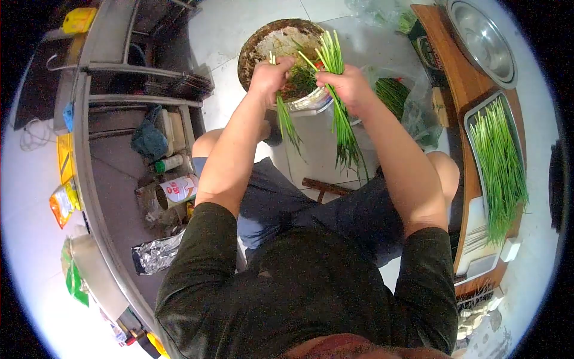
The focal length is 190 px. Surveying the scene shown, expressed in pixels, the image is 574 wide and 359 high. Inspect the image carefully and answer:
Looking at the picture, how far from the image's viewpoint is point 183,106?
0.84 meters

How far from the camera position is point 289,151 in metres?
0.86

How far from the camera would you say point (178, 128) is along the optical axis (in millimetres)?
827

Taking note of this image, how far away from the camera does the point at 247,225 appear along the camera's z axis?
0.49 m

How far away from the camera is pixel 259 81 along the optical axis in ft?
1.02

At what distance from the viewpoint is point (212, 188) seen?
313 mm

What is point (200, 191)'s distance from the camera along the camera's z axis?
314 millimetres

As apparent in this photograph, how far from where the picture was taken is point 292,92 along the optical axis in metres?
0.60
